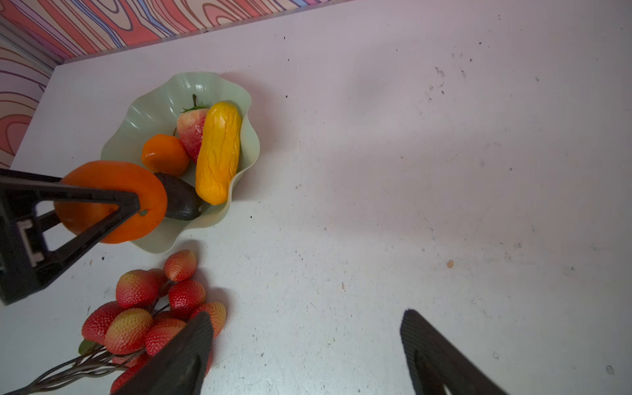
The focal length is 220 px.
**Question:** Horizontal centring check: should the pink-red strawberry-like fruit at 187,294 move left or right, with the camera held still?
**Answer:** right

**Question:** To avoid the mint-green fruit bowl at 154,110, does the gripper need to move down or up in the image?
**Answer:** down

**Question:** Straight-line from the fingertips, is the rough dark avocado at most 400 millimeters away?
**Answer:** yes

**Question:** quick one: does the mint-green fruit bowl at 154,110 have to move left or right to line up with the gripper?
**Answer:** right

